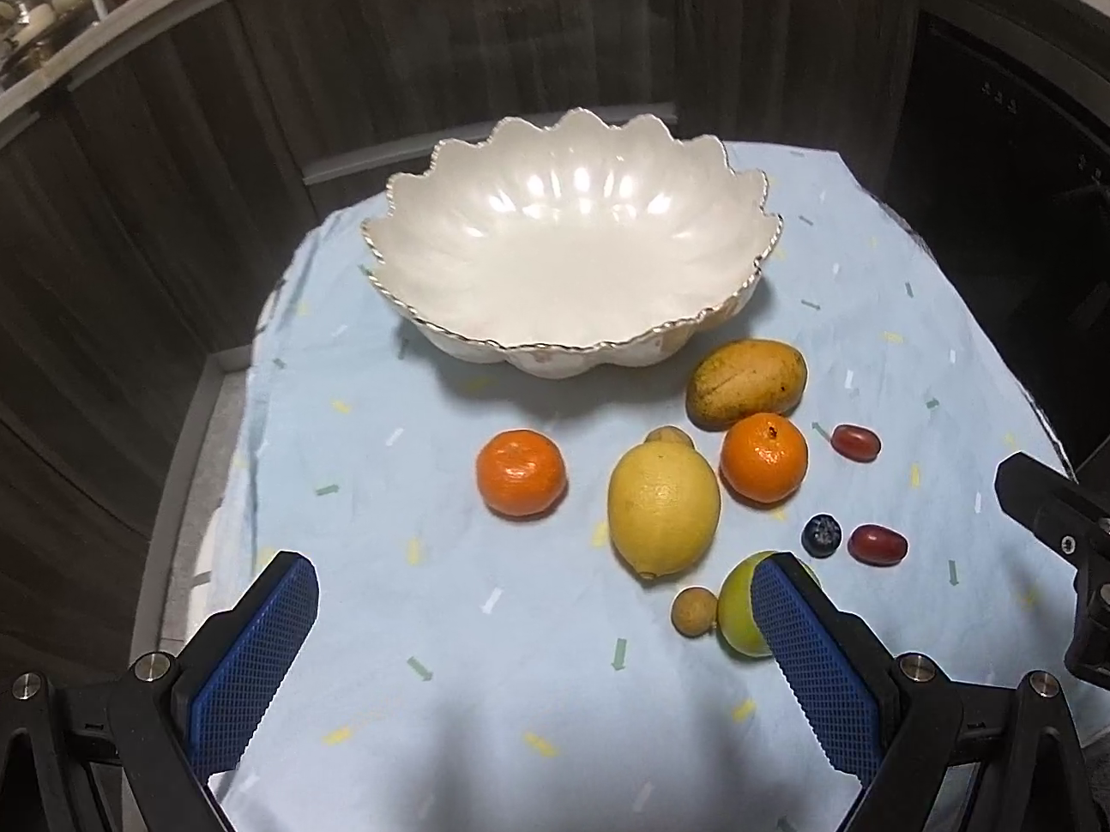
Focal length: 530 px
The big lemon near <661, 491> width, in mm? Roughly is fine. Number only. 52
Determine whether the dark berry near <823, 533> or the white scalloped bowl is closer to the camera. dark berry
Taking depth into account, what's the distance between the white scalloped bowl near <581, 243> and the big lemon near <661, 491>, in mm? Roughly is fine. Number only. 246
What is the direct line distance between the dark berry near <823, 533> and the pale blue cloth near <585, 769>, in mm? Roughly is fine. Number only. 161
